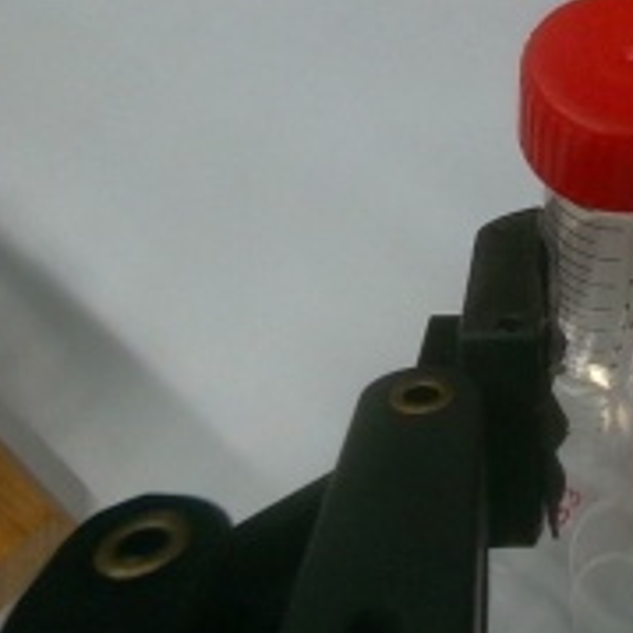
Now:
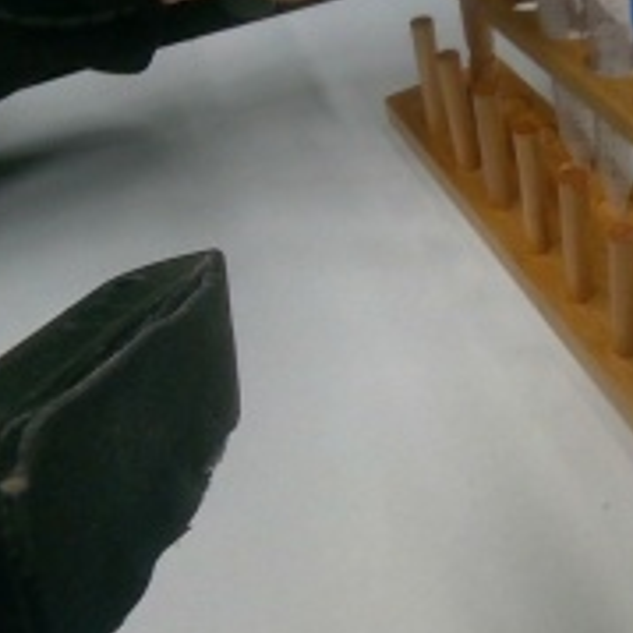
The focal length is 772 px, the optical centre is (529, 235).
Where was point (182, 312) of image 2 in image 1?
on the gripper
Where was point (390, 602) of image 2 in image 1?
out of view
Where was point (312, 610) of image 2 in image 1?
out of view
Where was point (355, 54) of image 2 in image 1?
out of view
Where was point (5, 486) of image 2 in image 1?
on the gripper
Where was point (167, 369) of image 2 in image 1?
on the gripper
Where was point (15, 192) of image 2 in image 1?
out of view
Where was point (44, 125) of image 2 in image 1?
out of view
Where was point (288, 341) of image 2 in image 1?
out of view
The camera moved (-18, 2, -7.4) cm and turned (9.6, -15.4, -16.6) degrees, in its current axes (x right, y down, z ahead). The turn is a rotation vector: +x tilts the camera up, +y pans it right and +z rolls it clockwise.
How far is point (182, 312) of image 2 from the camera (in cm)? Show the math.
In image 1: it moves with the camera, so can't triangulate
Depth ≈ 7.5 cm
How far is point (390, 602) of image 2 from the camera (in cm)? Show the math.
In image 1: out of view, so can't triangulate
Depth ≈ 22.5 cm
